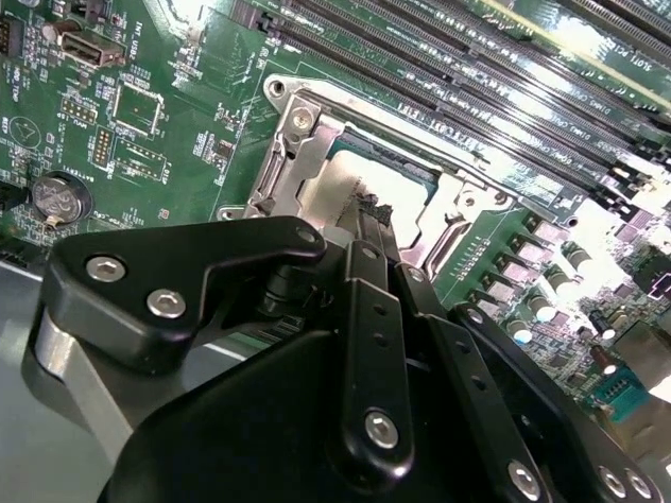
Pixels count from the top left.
What's the distance from my viewpoint to the cpu cover @ [302, 145] (cm)? Roughly is fine.
Approximately 15 centimeters.
How far from the camera would you say the spot at pixel [221, 196] is (cm)? Roughly is fine.
Approximately 17 centimeters.
Compute the depth difference, the spot at pixel [623, 377] minus the spot at pixel [174, 325]. Give it in cm. Roughly is fine.
Approximately 13 centimeters.
Range to the spot at pixel [542, 63] (cm)? Roughly is fine.
Approximately 14 centimeters.
please estimate depth for the spot at pixel [590, 158]
Give it in cm. Roughly is fine.
Approximately 15 centimeters.
I'd like to know which is nearer the camera: the spot at pixel [582, 155] or the spot at pixel [603, 282].
The spot at pixel [582, 155].
